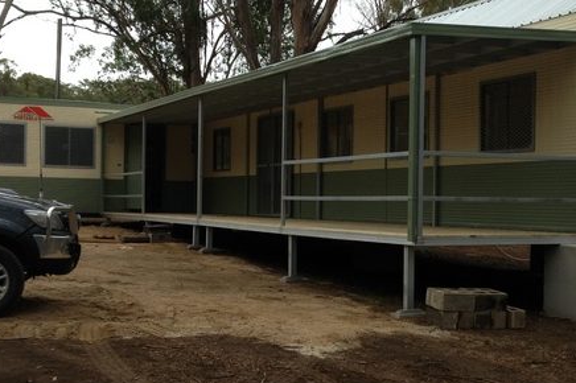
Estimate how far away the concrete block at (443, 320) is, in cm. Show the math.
Opposite edges: (427, 318), (459, 320)
Actual span ~ 30.3 cm
Apparent span = sqrt((459 - 427)**2 + (320 - 318)**2) = 32 px
Focal length ~ 950 px
Depth = focal length * actual span / apparent span = 950 * 30.3 / 32 = 899.5 cm
